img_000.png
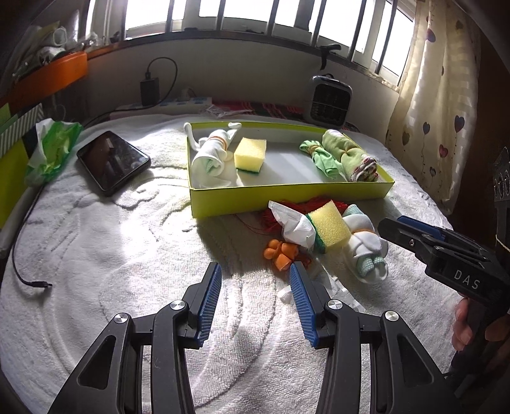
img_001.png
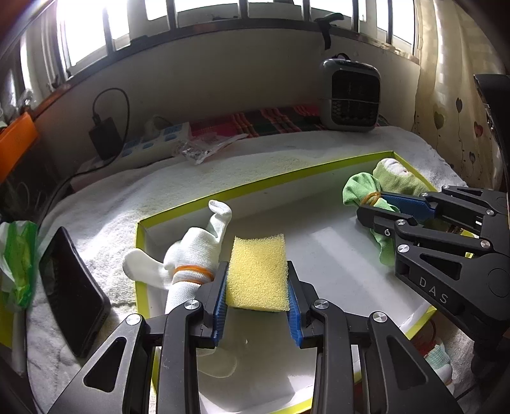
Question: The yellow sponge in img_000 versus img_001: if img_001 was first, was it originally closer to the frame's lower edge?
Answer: yes

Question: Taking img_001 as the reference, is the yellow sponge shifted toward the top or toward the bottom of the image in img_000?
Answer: toward the top

